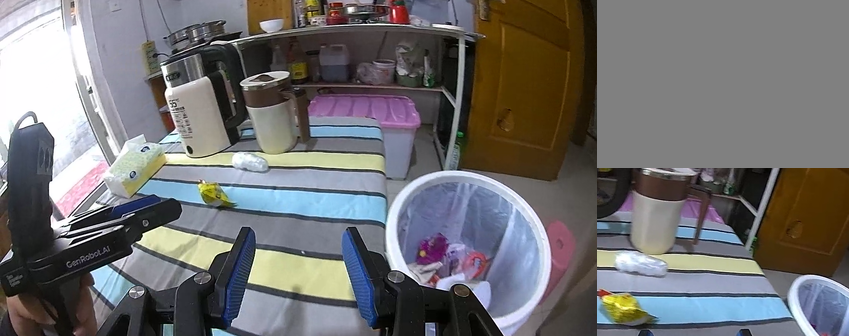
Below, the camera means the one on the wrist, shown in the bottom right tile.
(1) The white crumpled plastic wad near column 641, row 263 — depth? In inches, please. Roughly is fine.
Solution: It's roughly 12 inches from the lens.
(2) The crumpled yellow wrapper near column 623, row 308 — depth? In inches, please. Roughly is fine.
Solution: It's roughly 8 inches from the lens.
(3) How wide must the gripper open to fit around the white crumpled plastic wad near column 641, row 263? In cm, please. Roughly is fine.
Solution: My estimate is 3 centimeters.
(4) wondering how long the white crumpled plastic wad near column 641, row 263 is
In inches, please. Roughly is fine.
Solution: It's about 3 inches long.
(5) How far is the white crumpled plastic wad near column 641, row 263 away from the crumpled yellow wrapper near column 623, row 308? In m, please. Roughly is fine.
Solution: Somewhere around 0.10 meters.
